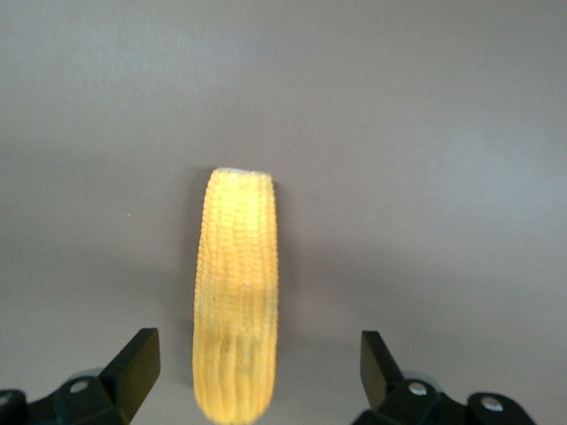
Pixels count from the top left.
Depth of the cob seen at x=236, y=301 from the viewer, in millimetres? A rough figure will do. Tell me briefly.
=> Depth: 187 millimetres.
